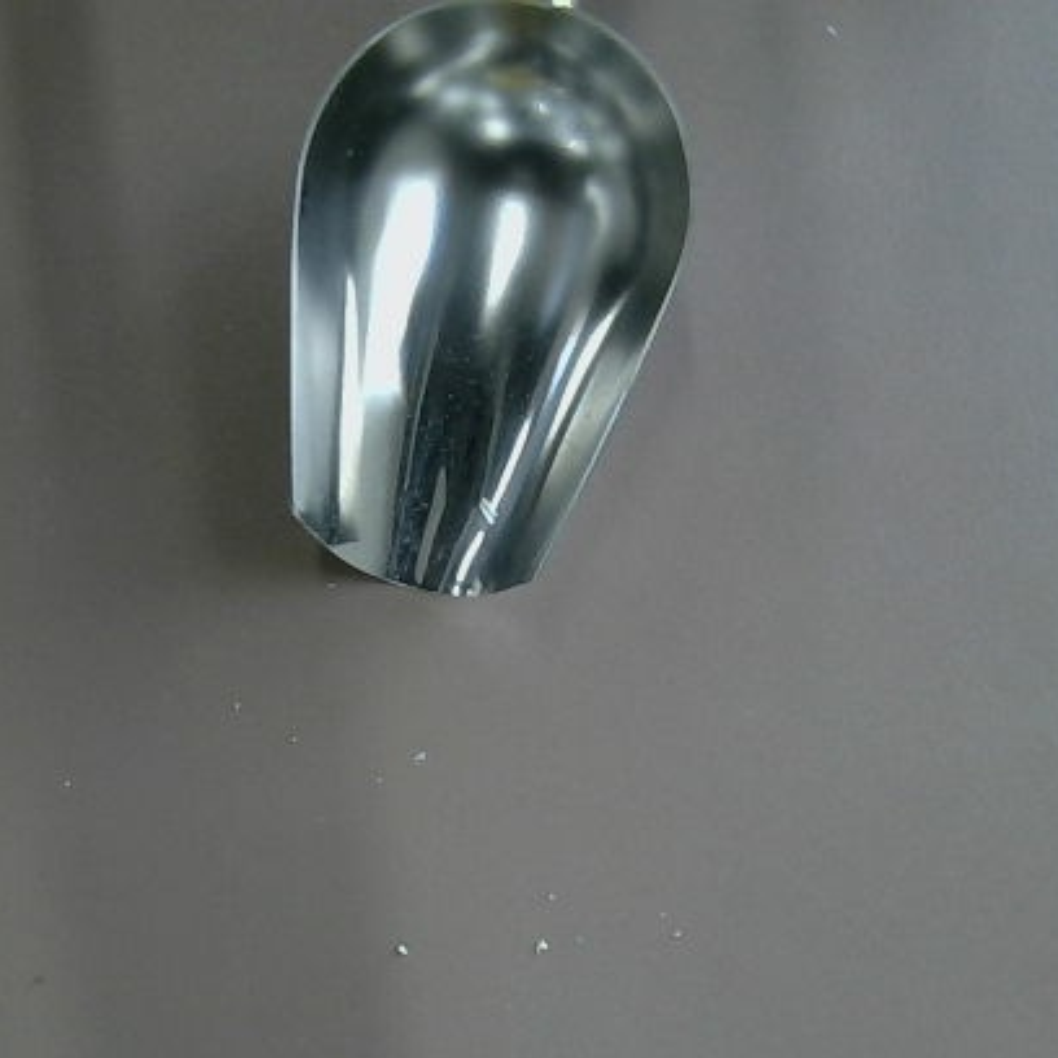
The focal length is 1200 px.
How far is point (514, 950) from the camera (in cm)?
34.0
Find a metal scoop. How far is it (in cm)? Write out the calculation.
Pixel: (496, 169)
Endpoints: (295, 280), (657, 313)
Apparent size = sqrt((657 - 295)**2 + (313 - 280)**2) = 364 px
Physical size ~ 9.2 cm
Depth = focal length * physical size / apparent size = 1200 * 9.2 / 364 = 30.3 cm
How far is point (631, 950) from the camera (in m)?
0.338
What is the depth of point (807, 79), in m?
0.327
